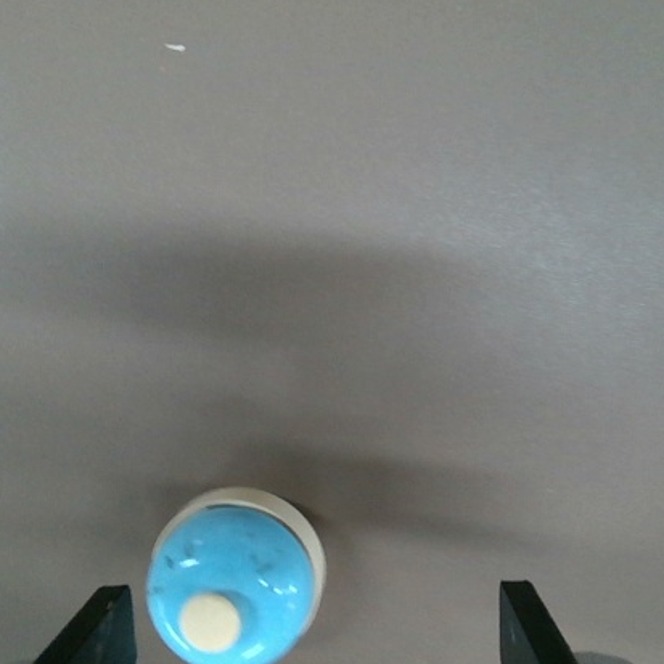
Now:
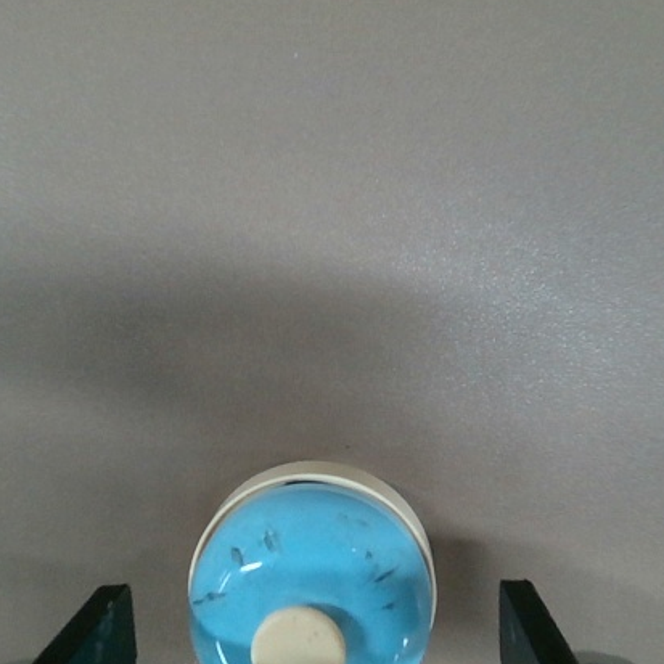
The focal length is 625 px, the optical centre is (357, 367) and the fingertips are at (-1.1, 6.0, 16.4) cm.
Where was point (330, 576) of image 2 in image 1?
[229, 572]
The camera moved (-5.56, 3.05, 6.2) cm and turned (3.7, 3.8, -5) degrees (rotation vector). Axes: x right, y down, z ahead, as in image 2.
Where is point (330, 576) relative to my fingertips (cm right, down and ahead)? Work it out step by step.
Same point in image 1: (229, 572)
Lens distortion: small
Corrected for the turn = (229, 572) rotated by (-3.7, -3.8, 5) degrees = (162, 607)
Shift in x = 162 - 330 = -168 px
Pixels from centre = 162 - 357 = -195 px
Depth = (focal length · move right - pixels from centre · move ahead) / shift = (625 · (-5.56) - (-195) · 6.2) / (-168) = (-3475 - (-1209)) / (-168) = -2266 / (-168) = 13.5 cm
Right of the camera = (x - centre x) · depth / focal length = (330 - 357) · 13.5 / 625 = -0.6 cm
Down from the camera = (y - centre y) · depth / focal length = (576 - 367) · 13.5 / 625 = 4.5 cm
From the fingertips = (right, down, depth) - fingertips = (-0.6, 4.5, 13.5) - (-1.1, 6.0, 16.4) = (0.5, -1.5, -2.9) cm
Between the fingers? maybe
